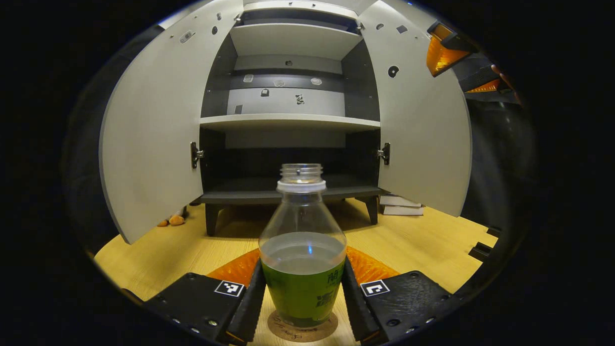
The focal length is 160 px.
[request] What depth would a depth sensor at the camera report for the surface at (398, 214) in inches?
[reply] 19
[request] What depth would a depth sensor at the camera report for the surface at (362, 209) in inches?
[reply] 22
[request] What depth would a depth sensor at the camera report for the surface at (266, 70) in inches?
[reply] 20
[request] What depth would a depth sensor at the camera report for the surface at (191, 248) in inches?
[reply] 10
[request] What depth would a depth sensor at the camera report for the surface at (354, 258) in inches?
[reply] 4
